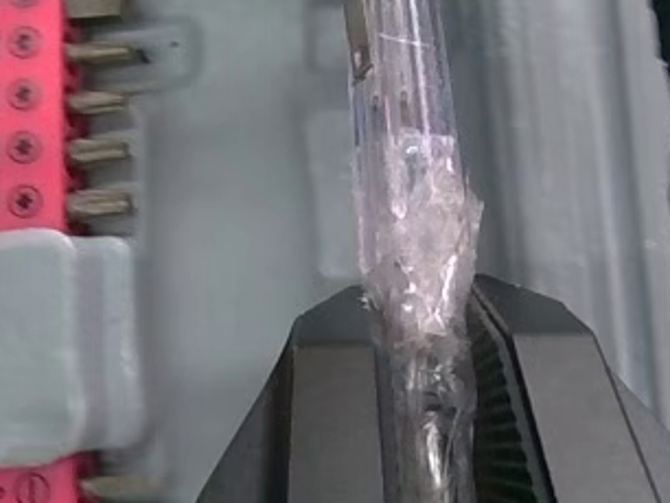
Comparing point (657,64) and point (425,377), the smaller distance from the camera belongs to point (425,377).
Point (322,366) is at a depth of 7.6cm.
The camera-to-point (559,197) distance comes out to 11.5cm.
